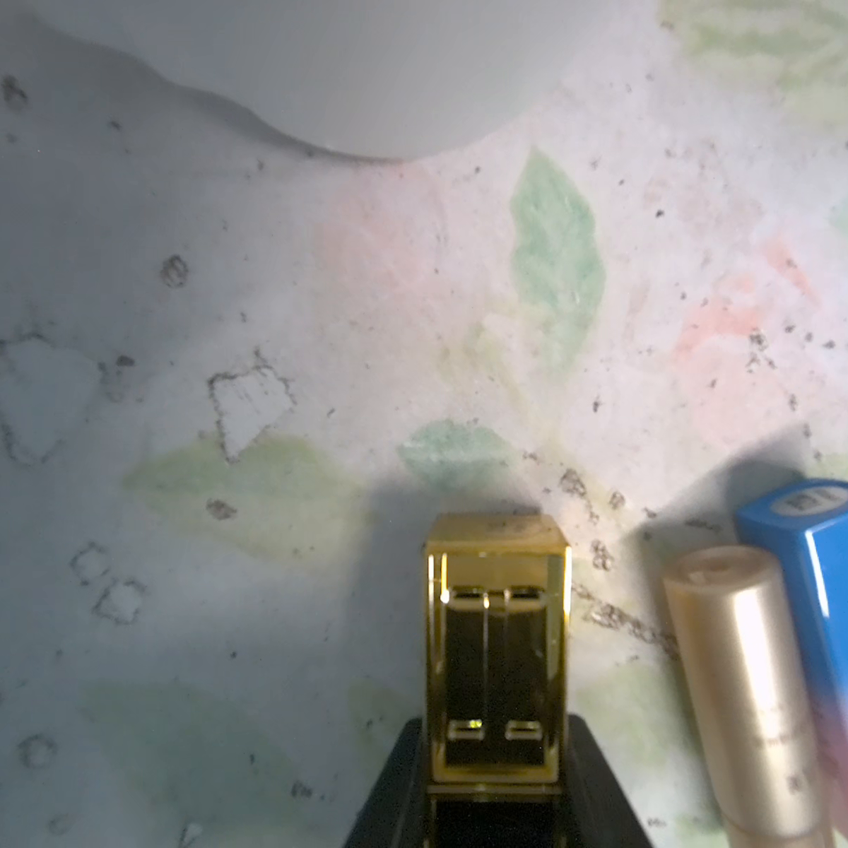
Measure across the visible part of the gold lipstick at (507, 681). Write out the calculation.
Real size ≈ 2.2 cm
Endpoints: (425, 681), (564, 681)
Size in the image = 564 - 425 = 139 px
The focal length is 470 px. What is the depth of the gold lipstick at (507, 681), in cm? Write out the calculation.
Depth = focal length · real size / size in the image = 470 · 2.2 / 139 = 7.4 cm
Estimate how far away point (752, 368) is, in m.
0.096
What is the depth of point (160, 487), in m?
0.087
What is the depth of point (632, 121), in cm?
8.9
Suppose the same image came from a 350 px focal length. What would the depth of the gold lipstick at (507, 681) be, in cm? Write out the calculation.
Depth = focal length · real size / size in the image = 350 · 2.2 / 139 = 5.5 cm
